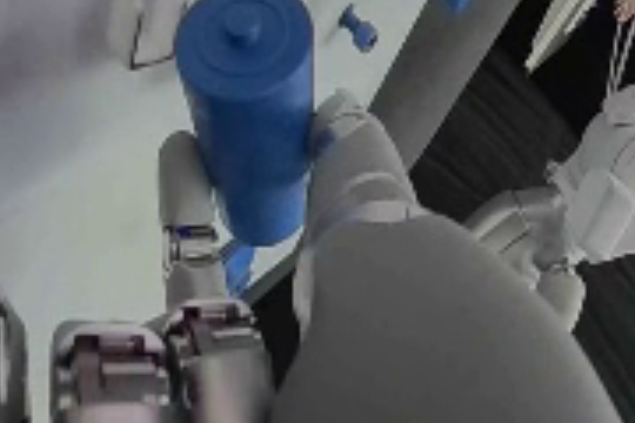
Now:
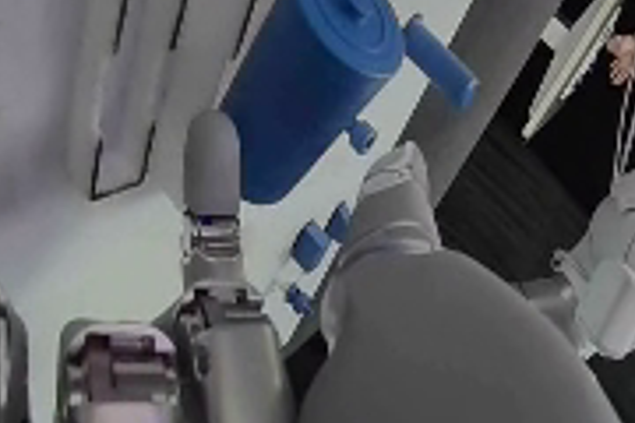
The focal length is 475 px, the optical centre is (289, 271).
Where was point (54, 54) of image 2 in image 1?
out of view
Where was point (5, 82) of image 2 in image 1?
out of view
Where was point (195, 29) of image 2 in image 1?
out of view
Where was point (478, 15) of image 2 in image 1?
out of view
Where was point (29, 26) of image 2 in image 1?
out of view
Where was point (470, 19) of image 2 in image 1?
out of view
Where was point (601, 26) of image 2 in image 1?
out of view
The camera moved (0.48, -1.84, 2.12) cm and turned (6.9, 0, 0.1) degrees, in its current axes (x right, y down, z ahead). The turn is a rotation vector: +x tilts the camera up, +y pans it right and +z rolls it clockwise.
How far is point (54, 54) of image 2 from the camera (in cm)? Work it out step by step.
In image 1: out of view, so can't triangulate
Depth: about 10.1 cm
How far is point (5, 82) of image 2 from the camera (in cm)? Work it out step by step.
In image 1: out of view, so can't triangulate
Depth: about 9.5 cm
